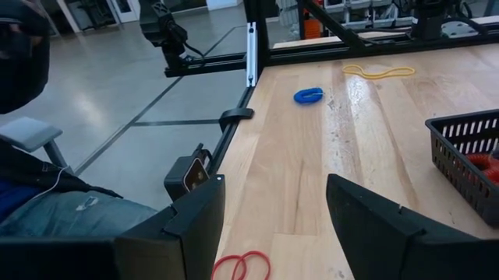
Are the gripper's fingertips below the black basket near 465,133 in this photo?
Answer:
yes
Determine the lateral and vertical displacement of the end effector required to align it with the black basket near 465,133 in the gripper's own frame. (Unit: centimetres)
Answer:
21.7 centimetres to the right, 3.0 centimetres down
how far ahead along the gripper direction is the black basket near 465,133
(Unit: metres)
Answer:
about 0.157 metres
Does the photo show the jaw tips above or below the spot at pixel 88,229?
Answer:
above
